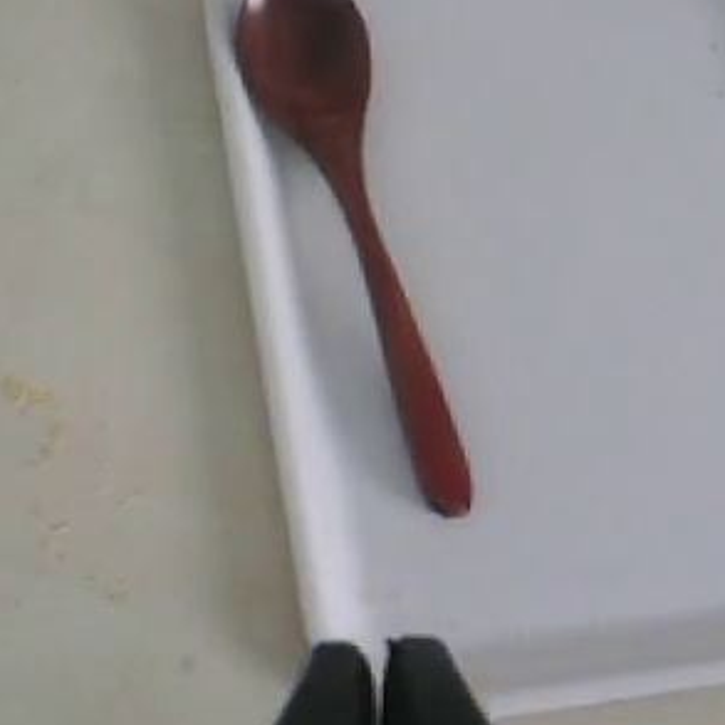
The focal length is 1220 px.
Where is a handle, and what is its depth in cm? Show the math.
Pixel: (431, 436)
Endpoints: (344, 144), (456, 516)
Size in pixels = sqrt((456 - 344)^2 + (516 - 144)^2) = 388 px
True size: about 11.7 cm
Depth = focal length * true size / size in pixels = 1220 * 11.7 / 388 = 36.8 cm
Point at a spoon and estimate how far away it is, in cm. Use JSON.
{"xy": [300, 23], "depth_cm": 37.6}
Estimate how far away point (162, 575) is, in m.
0.345
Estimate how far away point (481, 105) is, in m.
0.384
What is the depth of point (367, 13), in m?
0.391
